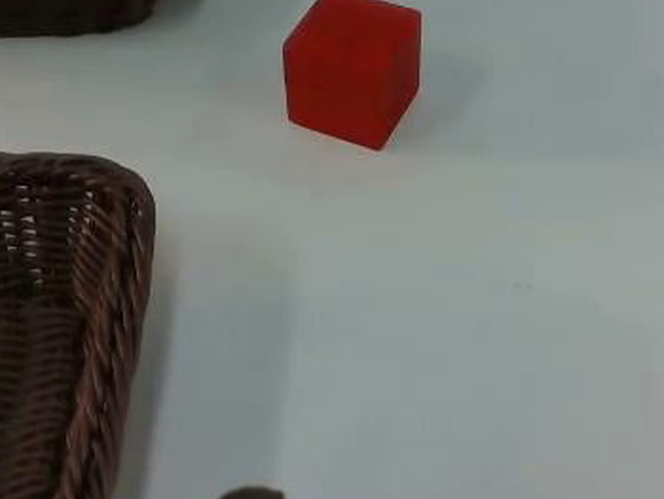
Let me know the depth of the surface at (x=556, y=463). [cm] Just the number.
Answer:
43.0
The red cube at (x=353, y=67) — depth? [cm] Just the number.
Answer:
51.1
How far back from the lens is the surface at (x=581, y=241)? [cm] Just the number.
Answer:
50.0
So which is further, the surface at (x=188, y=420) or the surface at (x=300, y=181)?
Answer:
surface at (x=300, y=181)
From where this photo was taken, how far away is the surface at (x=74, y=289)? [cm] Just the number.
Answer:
46.9
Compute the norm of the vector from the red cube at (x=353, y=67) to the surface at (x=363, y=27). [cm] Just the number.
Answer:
2.5
